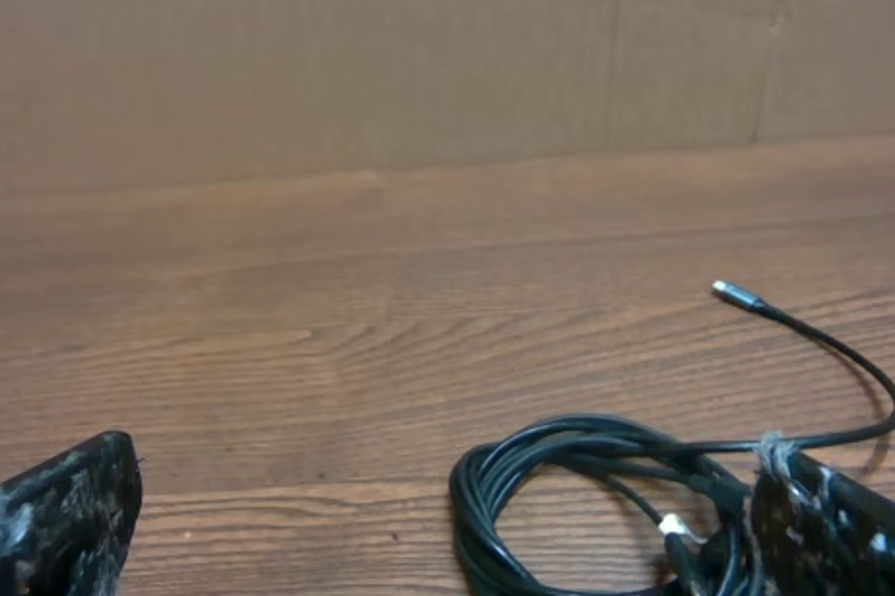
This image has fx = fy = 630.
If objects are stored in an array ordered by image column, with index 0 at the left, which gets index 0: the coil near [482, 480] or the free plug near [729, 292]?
the coil
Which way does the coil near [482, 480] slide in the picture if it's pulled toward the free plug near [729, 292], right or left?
right
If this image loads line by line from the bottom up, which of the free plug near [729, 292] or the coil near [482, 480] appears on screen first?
the coil
